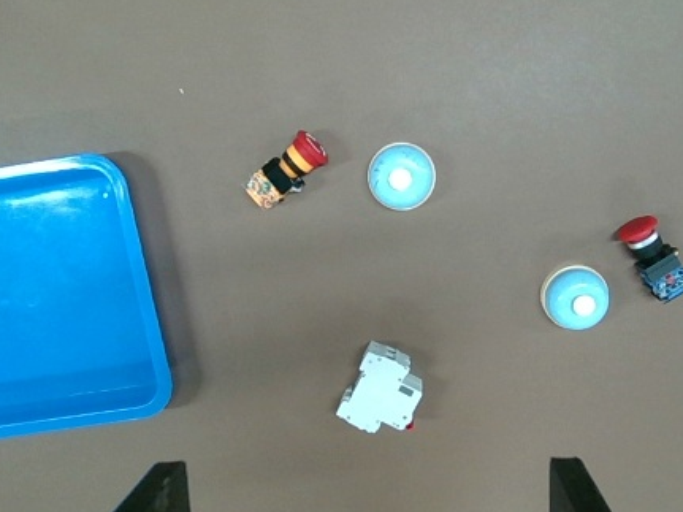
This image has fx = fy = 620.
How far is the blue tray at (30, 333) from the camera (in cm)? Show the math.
Physical size ~ 26.3 cm
Opposite edges: (0, 168), (37, 432)
Size in the image = sqrt((37 - 0)**2 + (432 - 168)**2) = 267 px
Depth = focal length * physical size / size in the image = 620 * 26.3 / 267 = 61.1 cm
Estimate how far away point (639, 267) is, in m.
0.583
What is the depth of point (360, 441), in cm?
63.8
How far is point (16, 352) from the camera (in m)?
0.628
